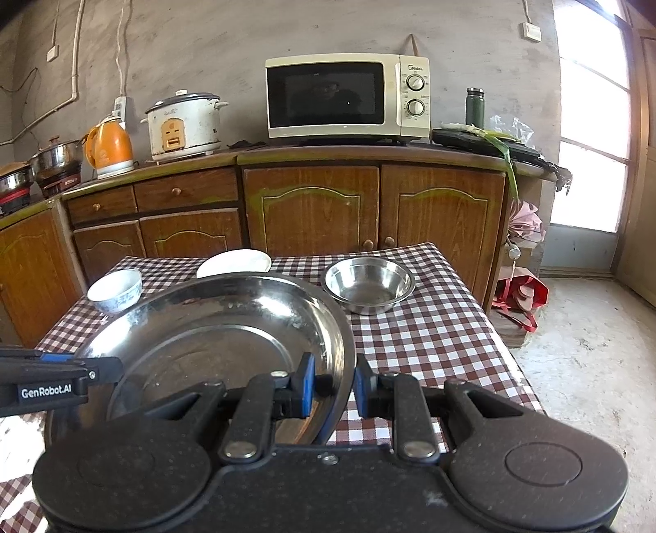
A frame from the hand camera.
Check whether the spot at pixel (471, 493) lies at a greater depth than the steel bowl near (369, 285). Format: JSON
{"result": false}
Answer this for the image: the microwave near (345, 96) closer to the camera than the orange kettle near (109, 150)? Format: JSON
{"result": true}
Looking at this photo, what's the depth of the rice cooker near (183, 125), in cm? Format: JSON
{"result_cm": 82}
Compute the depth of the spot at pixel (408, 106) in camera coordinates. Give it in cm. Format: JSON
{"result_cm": 72}
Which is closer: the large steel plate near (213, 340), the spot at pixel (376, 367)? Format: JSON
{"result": "large steel plate near (213, 340)"}
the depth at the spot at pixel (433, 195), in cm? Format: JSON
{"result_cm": 78}
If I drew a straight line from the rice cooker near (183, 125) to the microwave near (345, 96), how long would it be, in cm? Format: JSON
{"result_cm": 53}
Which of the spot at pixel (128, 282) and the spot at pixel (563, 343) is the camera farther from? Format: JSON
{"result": "spot at pixel (563, 343)"}
